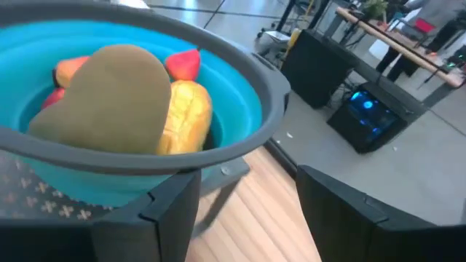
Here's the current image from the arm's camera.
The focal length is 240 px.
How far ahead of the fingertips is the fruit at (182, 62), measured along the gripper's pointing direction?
Around 0.122 m to go.

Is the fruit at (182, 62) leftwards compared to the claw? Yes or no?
Yes.

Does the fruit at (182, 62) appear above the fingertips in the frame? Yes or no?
Yes.

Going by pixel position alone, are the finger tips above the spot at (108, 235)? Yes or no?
Yes.

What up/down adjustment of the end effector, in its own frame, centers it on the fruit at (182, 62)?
It's 0.040 m up.

